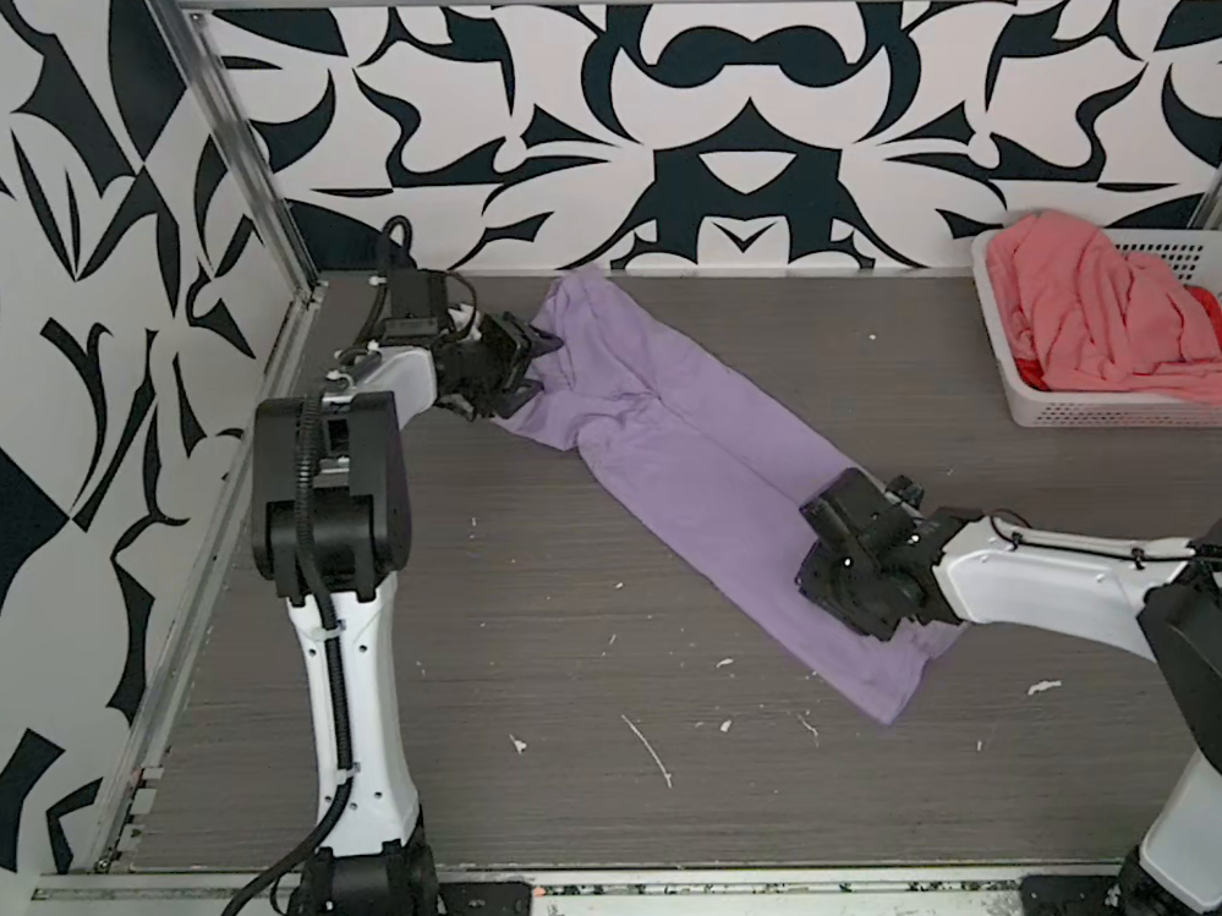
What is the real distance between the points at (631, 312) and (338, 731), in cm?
64.6
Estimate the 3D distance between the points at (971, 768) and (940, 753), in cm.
3.1
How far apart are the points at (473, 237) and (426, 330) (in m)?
0.362
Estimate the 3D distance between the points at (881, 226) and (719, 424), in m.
0.369
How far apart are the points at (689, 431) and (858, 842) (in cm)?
45.7
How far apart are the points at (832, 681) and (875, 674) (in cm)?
4.2
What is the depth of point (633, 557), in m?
0.995
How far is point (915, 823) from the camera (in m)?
0.807
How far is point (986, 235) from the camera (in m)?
1.133
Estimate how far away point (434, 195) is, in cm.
117.6
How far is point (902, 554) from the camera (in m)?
0.690
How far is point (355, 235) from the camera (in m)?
1.240
